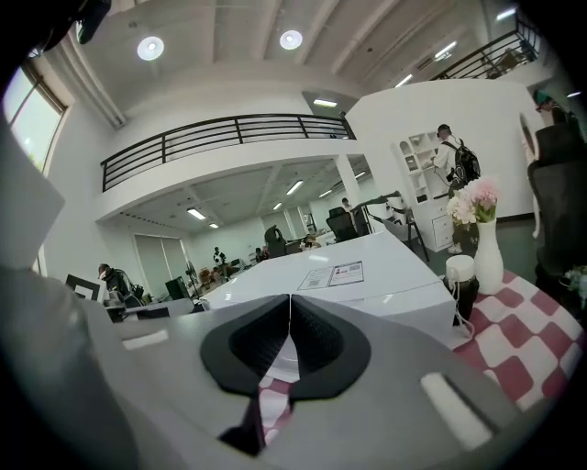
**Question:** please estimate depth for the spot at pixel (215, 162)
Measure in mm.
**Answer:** 1944 millimetres.

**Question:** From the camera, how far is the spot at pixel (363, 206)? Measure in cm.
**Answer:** 208.5 centimetres.

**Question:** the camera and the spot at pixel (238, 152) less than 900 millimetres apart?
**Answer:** No.

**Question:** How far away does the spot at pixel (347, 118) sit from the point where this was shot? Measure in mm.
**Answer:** 2571 millimetres.

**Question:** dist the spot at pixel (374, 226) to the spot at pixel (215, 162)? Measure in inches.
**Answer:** 109.1 inches.

